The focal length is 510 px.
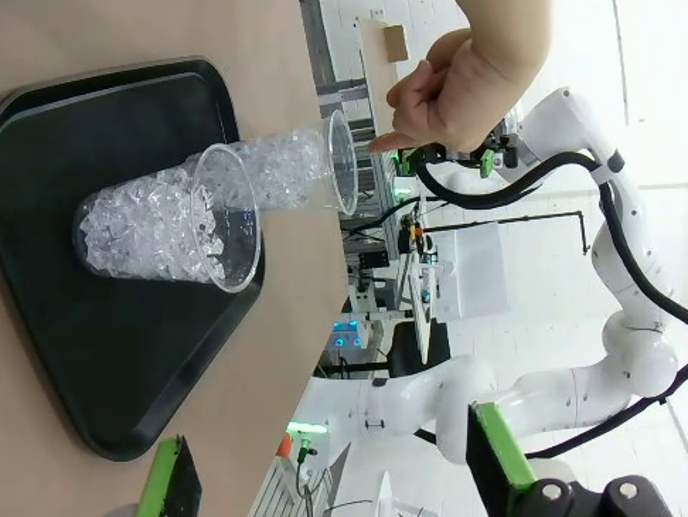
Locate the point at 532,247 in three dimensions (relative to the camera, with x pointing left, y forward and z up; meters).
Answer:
(-1.660, 4.285, 0.112)

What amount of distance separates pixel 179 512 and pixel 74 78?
0.295m

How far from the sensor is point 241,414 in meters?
0.539

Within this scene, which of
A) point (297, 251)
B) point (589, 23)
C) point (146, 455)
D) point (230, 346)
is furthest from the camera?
point (589, 23)

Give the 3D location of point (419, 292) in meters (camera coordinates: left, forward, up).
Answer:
(-0.407, 2.712, -0.180)

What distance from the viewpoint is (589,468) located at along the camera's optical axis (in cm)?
310.5

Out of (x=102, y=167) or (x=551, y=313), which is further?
(x=551, y=313)

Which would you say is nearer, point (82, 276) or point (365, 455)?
point (82, 276)

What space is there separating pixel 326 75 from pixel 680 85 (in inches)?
118.69

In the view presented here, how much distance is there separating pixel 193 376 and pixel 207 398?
5.2cm

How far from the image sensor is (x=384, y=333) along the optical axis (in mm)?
3690

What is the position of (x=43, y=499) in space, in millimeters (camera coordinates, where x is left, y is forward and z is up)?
(191, 259, -150)

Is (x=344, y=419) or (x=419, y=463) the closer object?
(x=344, y=419)

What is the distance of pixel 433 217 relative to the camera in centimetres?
353.7

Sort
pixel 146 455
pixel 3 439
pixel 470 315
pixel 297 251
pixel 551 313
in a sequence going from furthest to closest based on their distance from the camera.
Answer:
pixel 551 313 → pixel 470 315 → pixel 297 251 → pixel 146 455 → pixel 3 439

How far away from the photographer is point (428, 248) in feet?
9.569

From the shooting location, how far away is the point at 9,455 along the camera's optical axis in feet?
0.788

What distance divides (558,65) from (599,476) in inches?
124.60

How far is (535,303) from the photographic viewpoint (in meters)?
4.524

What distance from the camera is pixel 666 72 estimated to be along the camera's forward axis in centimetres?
343.2

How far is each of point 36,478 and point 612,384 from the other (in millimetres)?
791

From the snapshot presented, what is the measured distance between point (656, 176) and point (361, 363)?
2.992 m

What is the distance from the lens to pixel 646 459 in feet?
9.683
